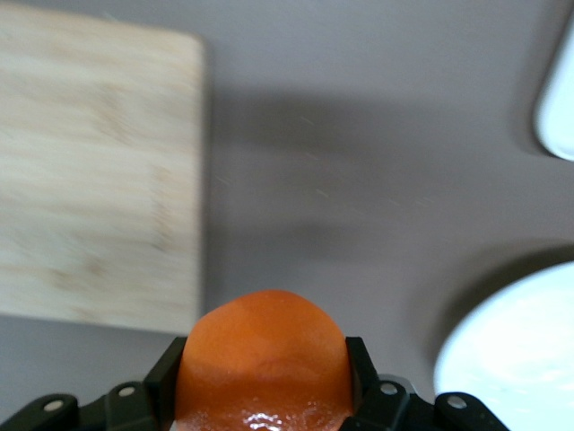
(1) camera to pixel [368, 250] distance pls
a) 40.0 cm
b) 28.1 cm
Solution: b)
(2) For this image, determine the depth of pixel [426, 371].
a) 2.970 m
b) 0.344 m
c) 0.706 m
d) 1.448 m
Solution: b)
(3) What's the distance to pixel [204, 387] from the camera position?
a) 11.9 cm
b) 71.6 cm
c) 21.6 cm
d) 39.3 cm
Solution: a)
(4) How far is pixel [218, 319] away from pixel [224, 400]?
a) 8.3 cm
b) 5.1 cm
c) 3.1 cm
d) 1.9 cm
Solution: c)
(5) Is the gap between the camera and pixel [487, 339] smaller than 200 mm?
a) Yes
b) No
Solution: b)
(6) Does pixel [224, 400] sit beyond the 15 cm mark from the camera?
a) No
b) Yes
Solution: a)
